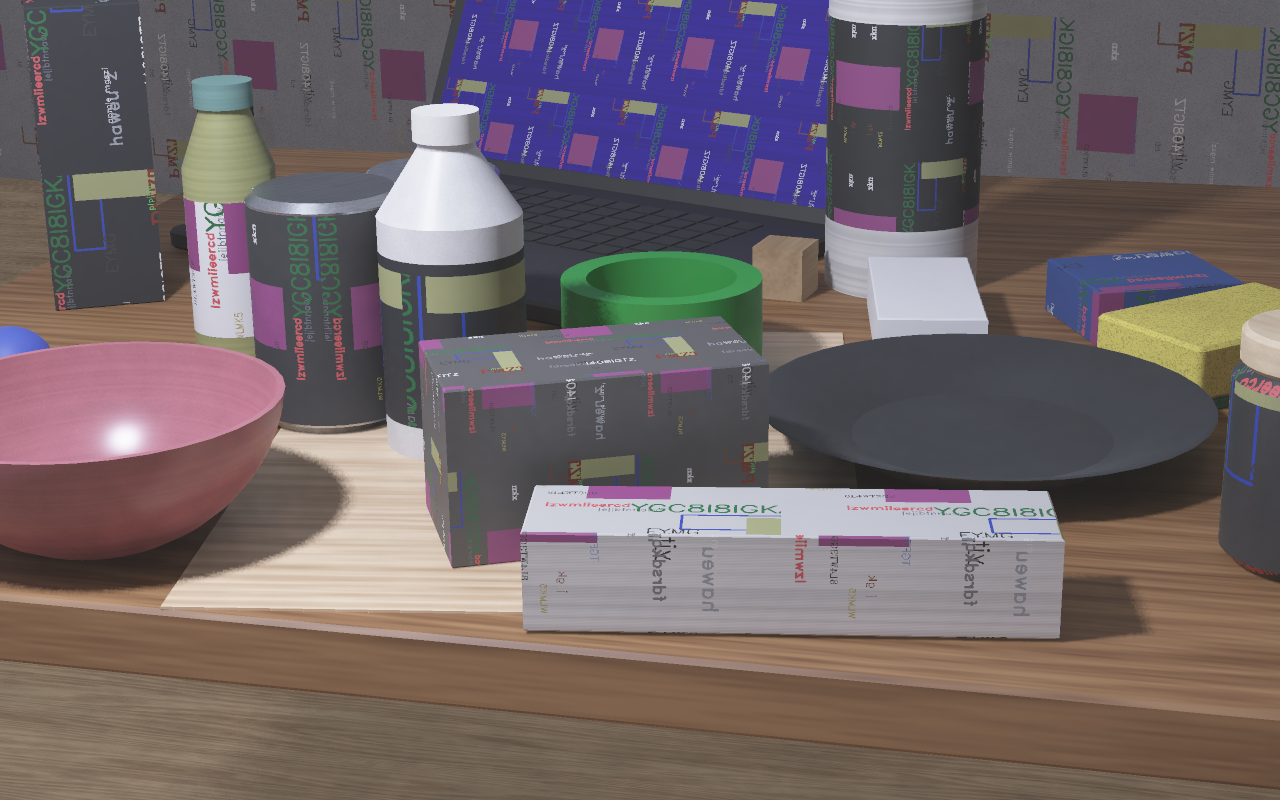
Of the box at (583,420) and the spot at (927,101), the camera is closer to the box at (583,420).
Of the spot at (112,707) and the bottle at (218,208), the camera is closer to the bottle at (218,208).
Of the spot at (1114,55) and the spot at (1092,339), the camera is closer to the spot at (1092,339).
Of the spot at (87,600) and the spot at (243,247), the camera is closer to the spot at (87,600).
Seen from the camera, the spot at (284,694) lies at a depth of 234 cm.
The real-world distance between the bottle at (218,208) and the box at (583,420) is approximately 32 cm.
